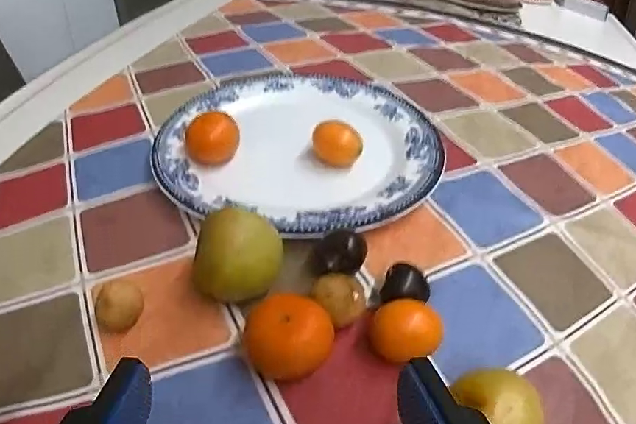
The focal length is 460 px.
How wide is the small orange at pixel <289, 331> from the gripper's point of view?
A) 1.0 in
B) 1.6 in
B
Can you tell me whether the yellow-green fruit at pixel <506, 397> or the small orange at pixel <289, 331> is closer to the camera?
A) the yellow-green fruit
B) the small orange
A
Depth reading at the brownish fruit at pixel <342, 298>?
A) 5.2 in
B) 8.5 in
B
